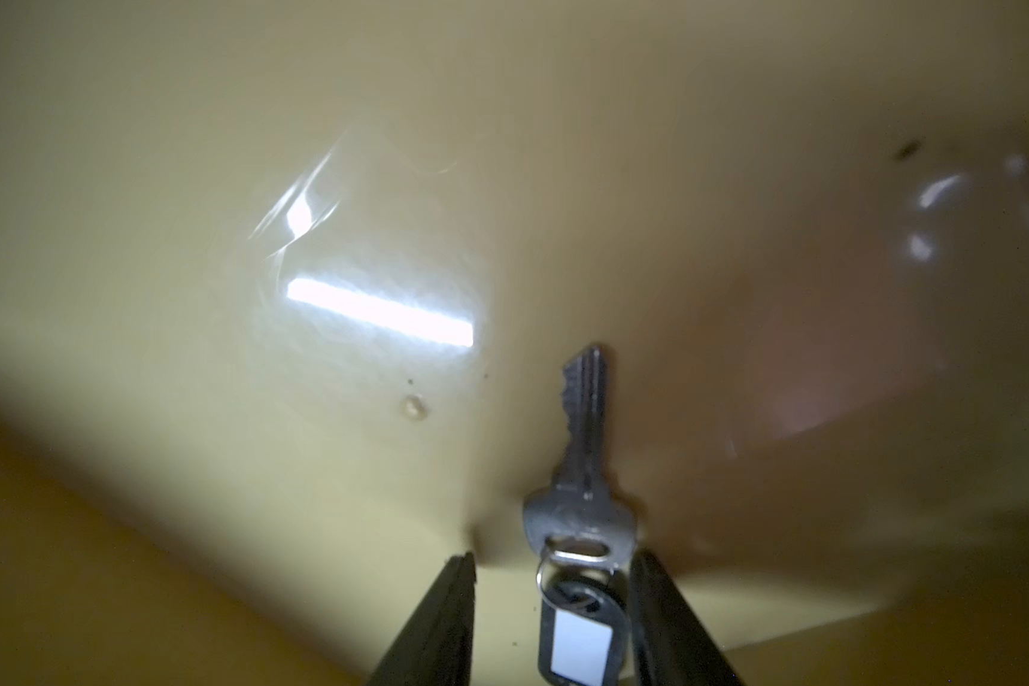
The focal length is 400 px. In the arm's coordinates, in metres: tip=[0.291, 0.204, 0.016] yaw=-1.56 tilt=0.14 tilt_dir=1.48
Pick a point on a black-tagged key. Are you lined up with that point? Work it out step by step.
Black-tagged key: pixel (586, 627)
Going straight down, the gripper lands at: (548, 581)
Error right in the image ≈ 0.010 m
Error up in the image ≈ -0.009 m
Image right, in the arm's axes = (cos(yaw), sin(yaw)) = (cos(-1.56), sin(-1.56)) = (0.011, -1.000)
Image up, in the arm's axes = (-sin(yaw), cos(yaw)) = (1.000, 0.011)
Move = error right × image right + error up × image up = 0.010 × (0.011, -1.000) + (-0.009) × (1.000, 0.011) = (-0.009, -0.010) m
Goal = tip + move = (0.291, 0.204) + (-0.009, -0.010) = (0.282, 0.194) m
Length of the move = √((-0.009)² + (-0.010)²) = 0.013 m
Lined up (within 0.02 m)? 0.013 < 0.02, so yes
